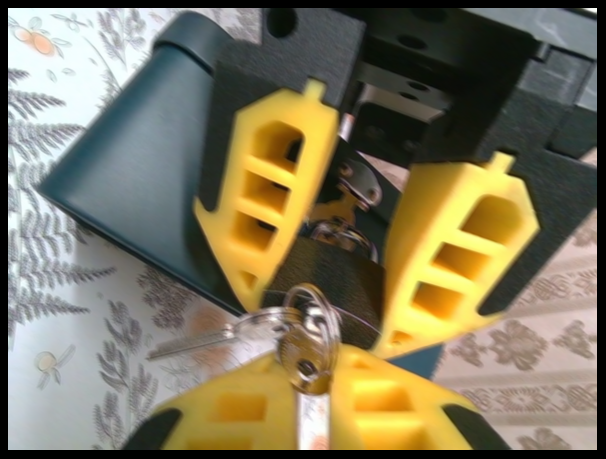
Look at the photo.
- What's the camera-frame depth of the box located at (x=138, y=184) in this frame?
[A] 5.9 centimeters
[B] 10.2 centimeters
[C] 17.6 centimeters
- B
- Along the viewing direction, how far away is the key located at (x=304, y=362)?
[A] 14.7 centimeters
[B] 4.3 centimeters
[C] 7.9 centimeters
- C
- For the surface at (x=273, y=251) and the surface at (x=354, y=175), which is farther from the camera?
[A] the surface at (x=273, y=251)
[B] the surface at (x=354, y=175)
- B
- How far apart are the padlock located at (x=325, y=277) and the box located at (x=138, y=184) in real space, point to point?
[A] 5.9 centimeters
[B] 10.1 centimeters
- A
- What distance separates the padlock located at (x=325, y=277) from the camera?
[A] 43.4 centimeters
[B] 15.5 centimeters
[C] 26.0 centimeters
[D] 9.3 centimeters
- D
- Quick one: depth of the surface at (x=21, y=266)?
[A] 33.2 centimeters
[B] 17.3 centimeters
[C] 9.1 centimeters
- B
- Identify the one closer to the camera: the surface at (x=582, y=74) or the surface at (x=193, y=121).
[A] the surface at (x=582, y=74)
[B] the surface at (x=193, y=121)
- A
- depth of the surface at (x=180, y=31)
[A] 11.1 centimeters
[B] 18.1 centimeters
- A
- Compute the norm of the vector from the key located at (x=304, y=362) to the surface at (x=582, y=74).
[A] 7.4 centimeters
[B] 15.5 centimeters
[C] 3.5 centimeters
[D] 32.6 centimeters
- A
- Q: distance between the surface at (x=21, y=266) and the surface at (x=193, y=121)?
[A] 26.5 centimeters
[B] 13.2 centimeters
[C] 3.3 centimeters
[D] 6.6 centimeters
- B
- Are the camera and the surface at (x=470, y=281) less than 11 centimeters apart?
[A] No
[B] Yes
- B
